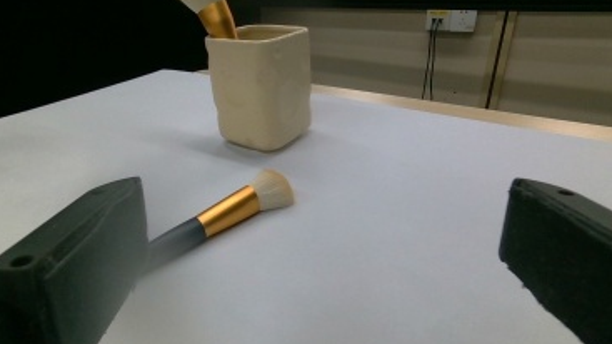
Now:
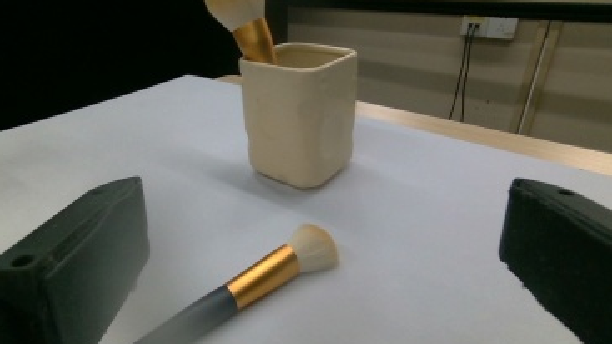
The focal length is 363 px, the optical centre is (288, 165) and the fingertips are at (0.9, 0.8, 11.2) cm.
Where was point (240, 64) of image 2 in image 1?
[206, 42]
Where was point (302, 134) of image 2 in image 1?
[262, 99]
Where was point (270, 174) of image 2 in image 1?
[238, 140]
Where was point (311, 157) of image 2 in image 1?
[271, 121]
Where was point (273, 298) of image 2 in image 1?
[236, 229]
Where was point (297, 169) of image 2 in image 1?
[260, 132]
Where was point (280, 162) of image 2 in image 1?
[245, 127]
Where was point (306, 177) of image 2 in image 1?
[268, 140]
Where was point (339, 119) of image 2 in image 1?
[294, 86]
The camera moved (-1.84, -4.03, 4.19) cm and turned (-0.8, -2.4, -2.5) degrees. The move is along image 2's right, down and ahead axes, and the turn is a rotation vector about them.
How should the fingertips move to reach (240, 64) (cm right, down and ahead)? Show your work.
In image 1: (206, 42)
Lens distortion: small
Without the rotation = (206, 42) rotated by (0.8, 2.4, 2.5) degrees = (227, 34)
Disparity in y = 34 - 64 = -30 px
Pixels from centre = 34 - 165 = -131 px
Depth = (focal length · move down - pixels from centre · move ahead) / disparity = (363 · (-4.03) - (-131) · 4.19) / (-30) = (-1462.89 - (-548.89)) / (-30) = -914 / (-30) = 30.5 cm
Right of the camera = (x - centre x) · depth / focal length = (240 - 288) · 30.5 / 363 = -4.0 cm
Down from the camera = (y - centre y) · depth / focal length = (64 - 165) · 30.5 / 363 = -8.5 cm
From the fingertips = (right, down, depth) - fingertips = (-4.0, -8.5, 30.5) - (0.9, 0.8, 11.2) = (-4.9, -9.3, 19.3) cm
Between the fingers? no
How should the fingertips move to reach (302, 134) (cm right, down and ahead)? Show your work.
In image 1: (262, 99)
Lens distortion: small
Without the rotation = (262, 99) rotated by (0.8, 2.4, 2.5) degrees = (280, 93)
Disparity in y = 93 - 134 = -41 px
Pixels from centre = 93 - 165 = -72 px
Depth = (focal length · move down - pixels from centre · move ahead) / disparity = (363 · (-4.03) - (-72) · 4.19) / (-41) = (-1462.89 - (-301.68)) / (-41) = -1161.21 / (-41) = 28.3 cm
Right of the camera = (x - centre x) · depth / focal length = (302 - 288) · 28.3 / 363 = 1.1 cm
Down from the camera = (y - centre y) · depth / focal length = (134 - 165) · 28.3 / 363 = -2.4 cm
From the fingertips = (right, down, depth) - fingertips = (1.1, -2.4, 28.3) - (0.9, 0.8, 11.2) = (0.2, -3.2, 17.1) cm
Between the fingers? no
